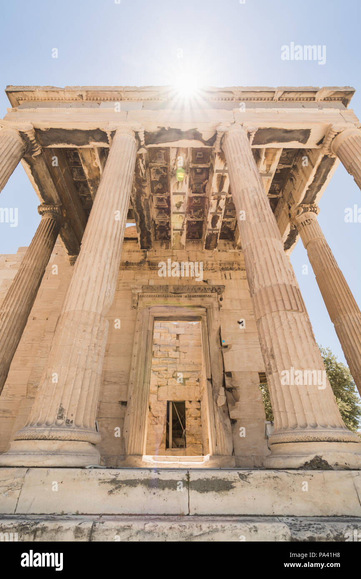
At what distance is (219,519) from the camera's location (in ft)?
11.3

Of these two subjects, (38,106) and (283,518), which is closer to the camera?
(283,518)

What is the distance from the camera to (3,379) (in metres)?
9.13

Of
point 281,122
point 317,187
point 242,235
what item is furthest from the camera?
point 317,187

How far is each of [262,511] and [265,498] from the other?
143 mm

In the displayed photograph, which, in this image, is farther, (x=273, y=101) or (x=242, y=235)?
(x=273, y=101)

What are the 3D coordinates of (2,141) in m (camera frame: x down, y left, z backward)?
(-4.53, 5.43, -9.02)

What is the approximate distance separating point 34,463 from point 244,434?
301 inches

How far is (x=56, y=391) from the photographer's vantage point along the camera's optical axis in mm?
4895

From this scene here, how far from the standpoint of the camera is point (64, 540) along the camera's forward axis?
305cm

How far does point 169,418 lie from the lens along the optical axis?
686 inches

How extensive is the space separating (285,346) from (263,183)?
834 centimetres

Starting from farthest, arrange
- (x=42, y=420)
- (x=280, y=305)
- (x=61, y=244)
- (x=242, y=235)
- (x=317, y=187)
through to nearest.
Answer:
(x=61, y=244)
(x=317, y=187)
(x=242, y=235)
(x=280, y=305)
(x=42, y=420)

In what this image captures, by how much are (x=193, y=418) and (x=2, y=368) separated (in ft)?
36.5

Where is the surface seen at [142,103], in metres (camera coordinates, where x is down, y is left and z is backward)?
(-6.43, 1.32, -10.24)

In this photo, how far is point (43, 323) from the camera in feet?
40.9

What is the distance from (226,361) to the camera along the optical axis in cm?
1138

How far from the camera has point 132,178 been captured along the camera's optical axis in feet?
27.7

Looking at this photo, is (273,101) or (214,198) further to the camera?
(214,198)

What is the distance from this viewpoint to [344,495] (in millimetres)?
3842

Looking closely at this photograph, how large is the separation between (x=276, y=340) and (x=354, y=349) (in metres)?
5.63

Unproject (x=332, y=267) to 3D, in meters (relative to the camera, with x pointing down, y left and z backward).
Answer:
(-0.81, -5.62, -10.93)

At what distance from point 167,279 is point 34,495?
10136 millimetres
